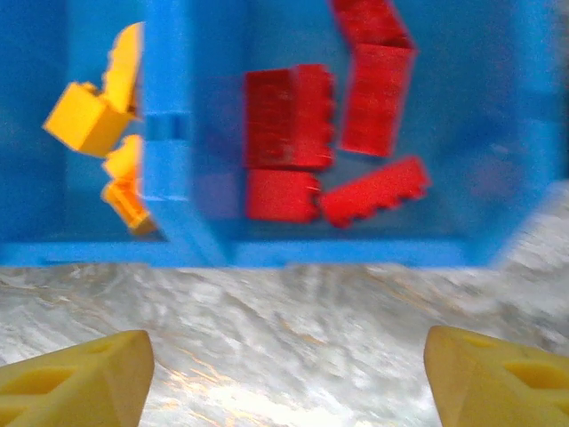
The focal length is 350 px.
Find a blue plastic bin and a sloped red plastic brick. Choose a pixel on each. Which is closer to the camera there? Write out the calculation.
Blue plastic bin: at (483, 120), depth ≈ 15.9 cm
Sloped red plastic brick: at (404, 180), depth ≈ 20.7 cm
Comparison: 15.9 < 20.7
Closer: blue plastic bin
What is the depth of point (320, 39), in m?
0.25
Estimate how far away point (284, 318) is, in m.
0.25
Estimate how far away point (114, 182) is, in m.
0.22
